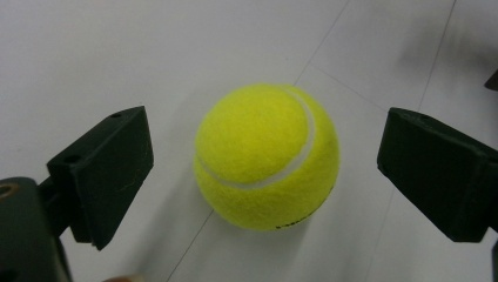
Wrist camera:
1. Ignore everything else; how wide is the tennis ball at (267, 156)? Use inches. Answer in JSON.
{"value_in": 2.3}
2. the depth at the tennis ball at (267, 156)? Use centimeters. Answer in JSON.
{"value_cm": 8.9}
